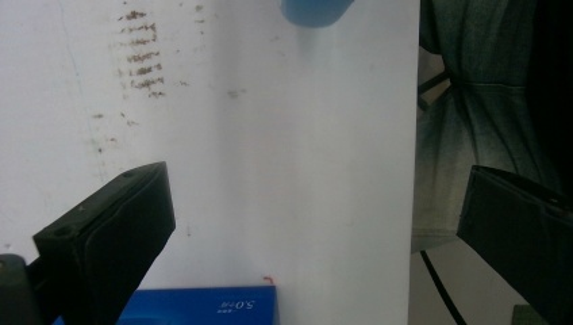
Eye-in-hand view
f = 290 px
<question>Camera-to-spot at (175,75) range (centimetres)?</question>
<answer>25.6 centimeters</answer>
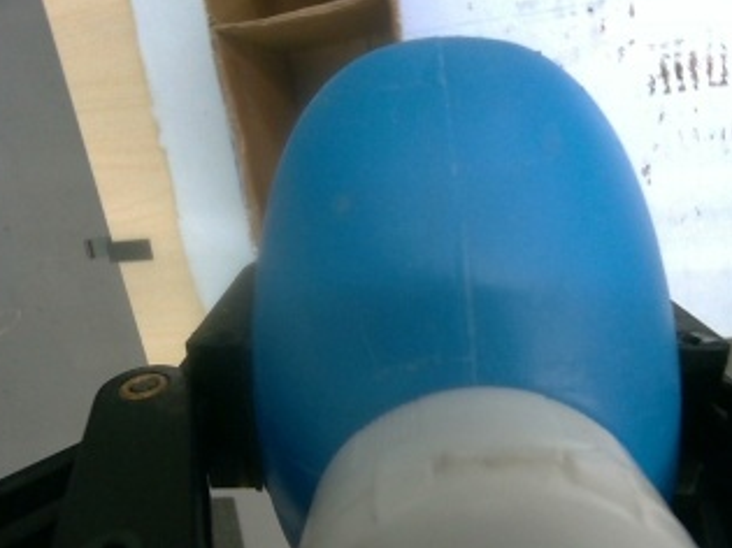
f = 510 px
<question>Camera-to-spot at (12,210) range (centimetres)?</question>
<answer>119.3 centimeters</answer>
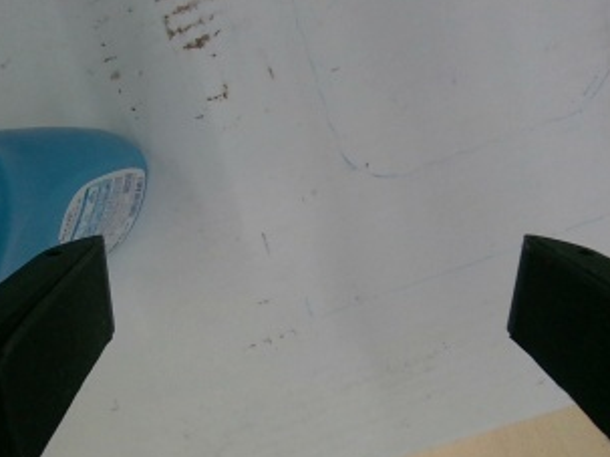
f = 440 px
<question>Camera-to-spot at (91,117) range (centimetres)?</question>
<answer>26.2 centimeters</answer>
